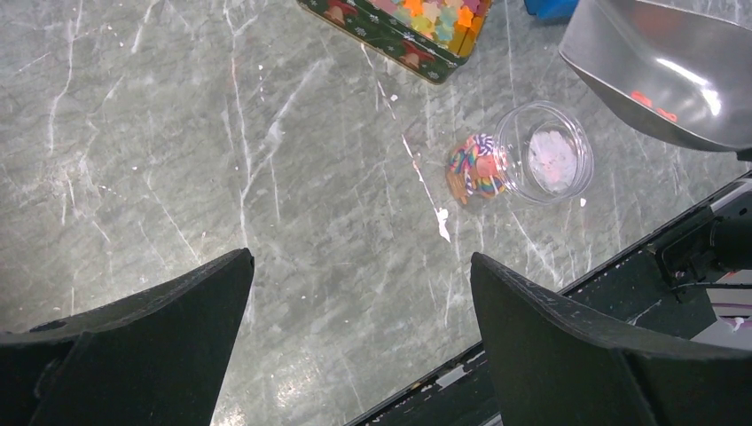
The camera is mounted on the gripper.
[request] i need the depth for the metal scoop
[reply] 25.9 centimeters
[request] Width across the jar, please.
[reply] 10.0 centimeters
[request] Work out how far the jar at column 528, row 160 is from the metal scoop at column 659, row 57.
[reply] 16.5 centimeters
